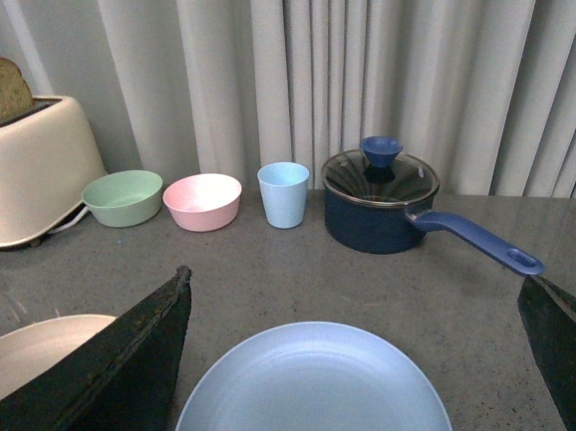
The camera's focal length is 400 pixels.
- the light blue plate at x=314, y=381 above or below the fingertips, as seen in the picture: below
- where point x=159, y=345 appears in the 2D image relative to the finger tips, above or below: below
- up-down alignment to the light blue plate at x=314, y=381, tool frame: down: 27.0 centimeters
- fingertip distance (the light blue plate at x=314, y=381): 31.4 centimeters
